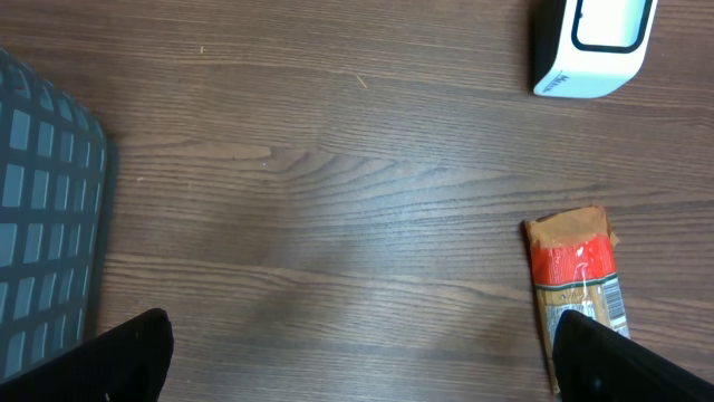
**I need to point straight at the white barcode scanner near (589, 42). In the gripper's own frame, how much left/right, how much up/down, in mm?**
Right by 223mm; up by 58mm

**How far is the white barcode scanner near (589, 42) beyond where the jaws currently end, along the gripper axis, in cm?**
Approx. 31cm

